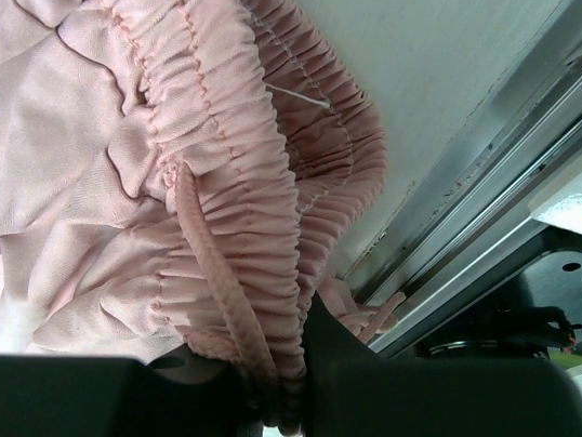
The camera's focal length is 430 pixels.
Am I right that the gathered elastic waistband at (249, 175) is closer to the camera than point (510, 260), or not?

Yep

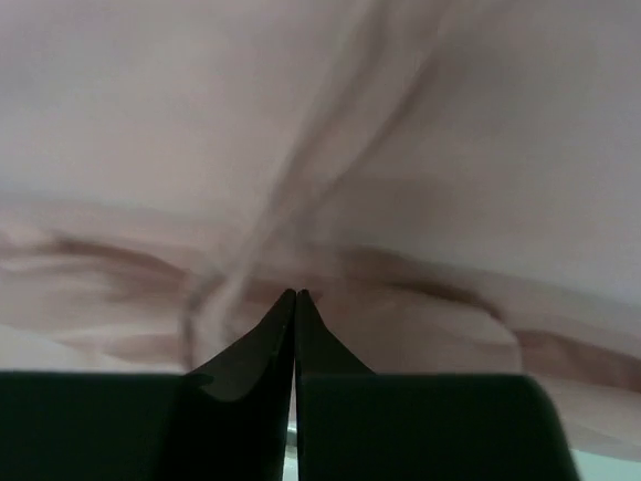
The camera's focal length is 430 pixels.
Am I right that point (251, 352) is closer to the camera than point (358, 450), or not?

Nope

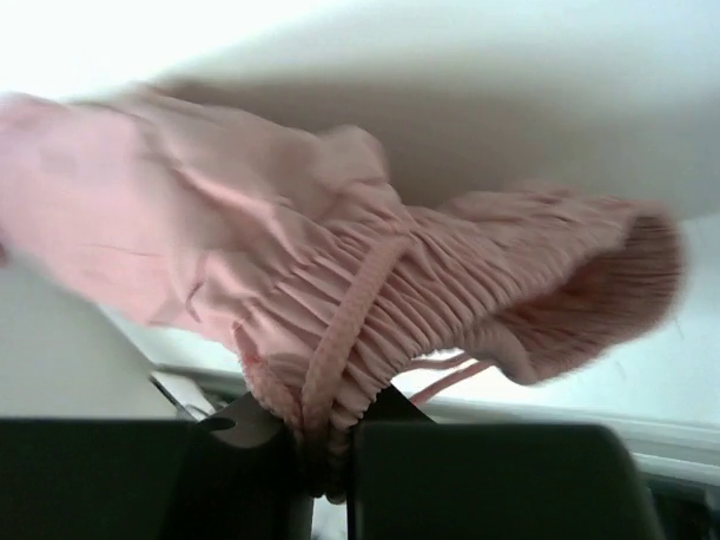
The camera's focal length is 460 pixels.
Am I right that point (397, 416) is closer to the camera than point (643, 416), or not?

Yep

